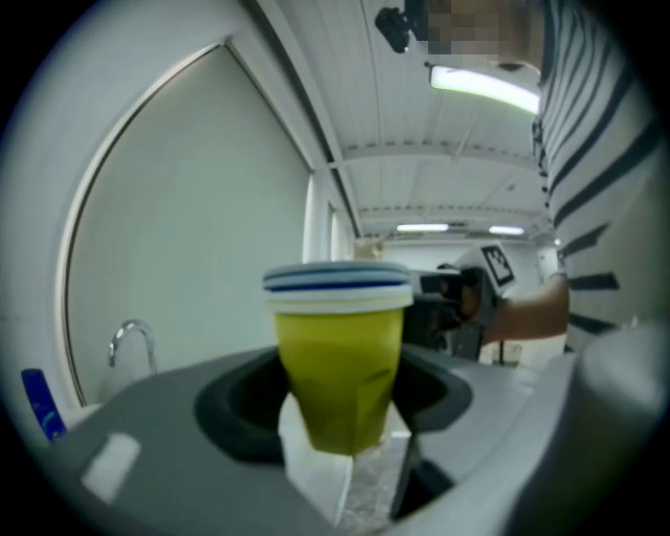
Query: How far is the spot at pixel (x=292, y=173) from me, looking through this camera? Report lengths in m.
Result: That's 1.304 meters.
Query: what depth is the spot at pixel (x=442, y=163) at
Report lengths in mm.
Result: Around 1803 millimeters.
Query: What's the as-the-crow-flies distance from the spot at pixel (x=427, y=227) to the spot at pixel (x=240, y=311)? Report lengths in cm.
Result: 372.4 centimeters
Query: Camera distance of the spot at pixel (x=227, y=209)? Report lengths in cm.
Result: Close to 66.7 centimeters.
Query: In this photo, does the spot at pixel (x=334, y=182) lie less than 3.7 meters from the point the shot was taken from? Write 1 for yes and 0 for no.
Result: 1
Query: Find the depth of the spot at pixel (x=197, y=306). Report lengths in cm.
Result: Its depth is about 50.3 centimeters.
